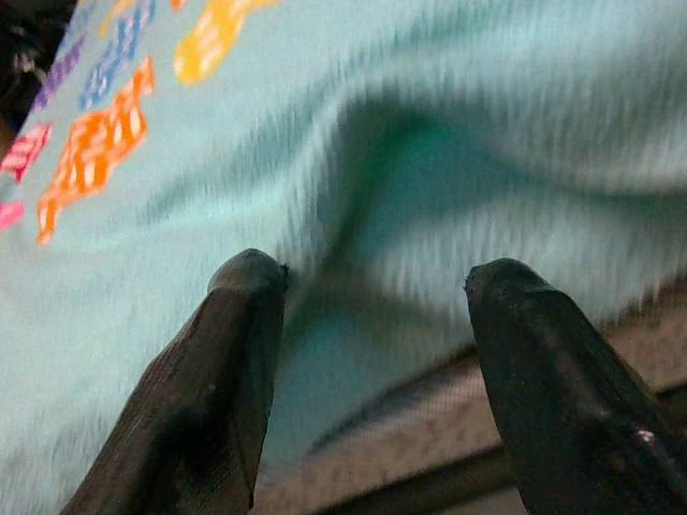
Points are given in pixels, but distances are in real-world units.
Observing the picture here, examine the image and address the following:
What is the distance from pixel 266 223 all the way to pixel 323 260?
2.3cm

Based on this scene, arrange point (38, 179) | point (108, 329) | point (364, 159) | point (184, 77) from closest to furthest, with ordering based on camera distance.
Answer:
point (364, 159), point (108, 329), point (184, 77), point (38, 179)

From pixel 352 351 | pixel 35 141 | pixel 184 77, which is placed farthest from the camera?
pixel 35 141

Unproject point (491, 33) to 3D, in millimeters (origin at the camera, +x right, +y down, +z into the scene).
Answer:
(26, -40, 78)

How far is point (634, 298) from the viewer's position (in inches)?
3.92

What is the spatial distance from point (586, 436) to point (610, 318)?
5.4 centimetres

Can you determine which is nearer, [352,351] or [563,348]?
[563,348]

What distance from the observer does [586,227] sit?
96 mm

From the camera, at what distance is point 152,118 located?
22.6 centimetres

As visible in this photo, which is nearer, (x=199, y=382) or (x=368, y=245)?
(x=199, y=382)

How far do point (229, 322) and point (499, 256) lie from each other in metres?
0.064

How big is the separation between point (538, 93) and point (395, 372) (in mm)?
81

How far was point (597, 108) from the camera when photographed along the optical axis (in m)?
0.072

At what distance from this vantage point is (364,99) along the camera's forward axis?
0.086 metres

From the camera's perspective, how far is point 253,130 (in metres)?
0.123

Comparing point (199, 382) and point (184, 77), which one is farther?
point (184, 77)

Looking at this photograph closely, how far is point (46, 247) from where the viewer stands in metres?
0.243

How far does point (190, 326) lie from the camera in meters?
0.072

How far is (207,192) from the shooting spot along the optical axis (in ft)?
0.471

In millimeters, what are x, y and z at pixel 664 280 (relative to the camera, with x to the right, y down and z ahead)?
(71, 6, 96)

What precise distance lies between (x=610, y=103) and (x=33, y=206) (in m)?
0.341

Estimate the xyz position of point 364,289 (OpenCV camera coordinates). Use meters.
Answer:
(0.005, 0.008, 0.109)

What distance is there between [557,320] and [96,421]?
12.5 centimetres
